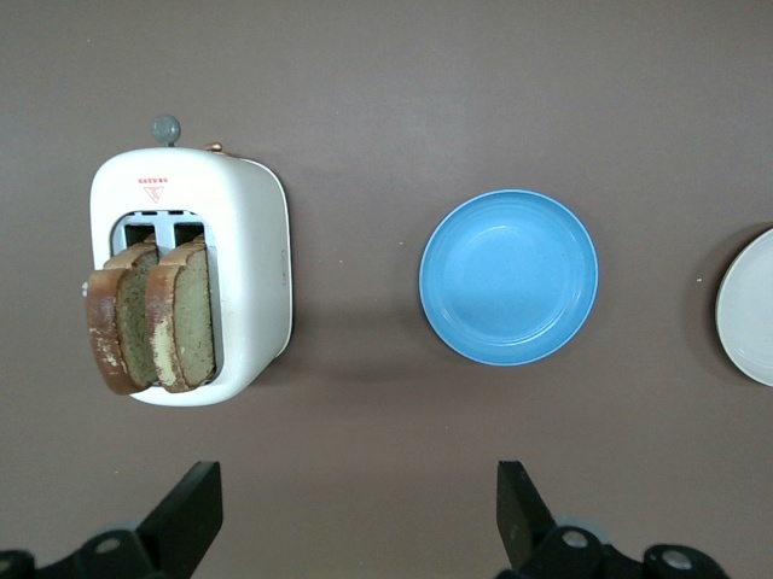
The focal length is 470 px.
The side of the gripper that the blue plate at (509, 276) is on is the right.
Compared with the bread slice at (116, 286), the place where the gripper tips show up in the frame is lower.
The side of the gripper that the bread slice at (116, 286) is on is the left.
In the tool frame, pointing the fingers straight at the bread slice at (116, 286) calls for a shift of 18.2 cm to the left and 5.3 cm up.
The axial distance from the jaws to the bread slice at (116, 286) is 16.6 cm.
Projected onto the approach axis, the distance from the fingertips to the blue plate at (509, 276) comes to 37.8 cm.
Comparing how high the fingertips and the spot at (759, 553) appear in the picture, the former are higher.
